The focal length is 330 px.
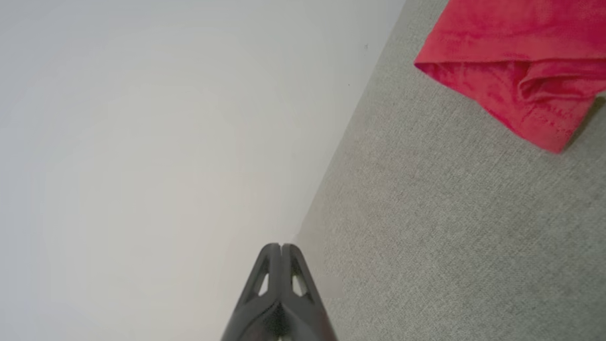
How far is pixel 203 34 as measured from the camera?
21.39 inches

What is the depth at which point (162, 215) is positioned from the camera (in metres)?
0.57

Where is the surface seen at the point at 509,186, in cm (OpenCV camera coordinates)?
(9.9, 0.8, 16.4)

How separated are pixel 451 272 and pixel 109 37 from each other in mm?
550

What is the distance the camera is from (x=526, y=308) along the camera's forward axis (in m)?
0.14

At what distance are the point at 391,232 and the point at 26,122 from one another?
0.57m

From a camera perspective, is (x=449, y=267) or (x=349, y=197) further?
(x=349, y=197)

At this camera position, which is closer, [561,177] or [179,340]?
[561,177]

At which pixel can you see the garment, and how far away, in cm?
(557,31), 13.5 cm

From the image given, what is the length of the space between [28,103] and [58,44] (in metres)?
0.10

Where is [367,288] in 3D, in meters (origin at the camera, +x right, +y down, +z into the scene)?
(0.049, 0.089, 0.242)

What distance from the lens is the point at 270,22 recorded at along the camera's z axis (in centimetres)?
59.8

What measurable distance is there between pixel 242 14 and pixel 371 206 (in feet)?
1.47

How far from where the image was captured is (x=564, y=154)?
14.7 cm

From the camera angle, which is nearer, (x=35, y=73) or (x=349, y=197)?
(x=349, y=197)

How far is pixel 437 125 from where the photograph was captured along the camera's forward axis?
0.748 ft

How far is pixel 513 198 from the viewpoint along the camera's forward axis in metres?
0.16

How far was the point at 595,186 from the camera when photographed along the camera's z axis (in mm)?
132
